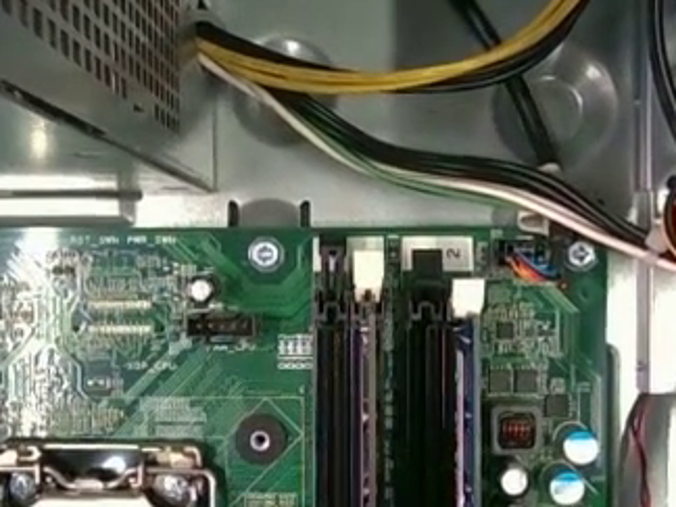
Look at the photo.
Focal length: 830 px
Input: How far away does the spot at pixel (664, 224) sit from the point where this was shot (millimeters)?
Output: 169 mm
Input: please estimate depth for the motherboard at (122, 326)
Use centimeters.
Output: 19.3 cm
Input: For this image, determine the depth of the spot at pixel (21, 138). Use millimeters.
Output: 111 mm
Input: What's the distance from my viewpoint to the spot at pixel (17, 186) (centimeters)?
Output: 18.9 cm
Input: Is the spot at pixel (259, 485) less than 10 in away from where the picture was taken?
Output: Yes
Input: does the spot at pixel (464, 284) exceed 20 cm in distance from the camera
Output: No
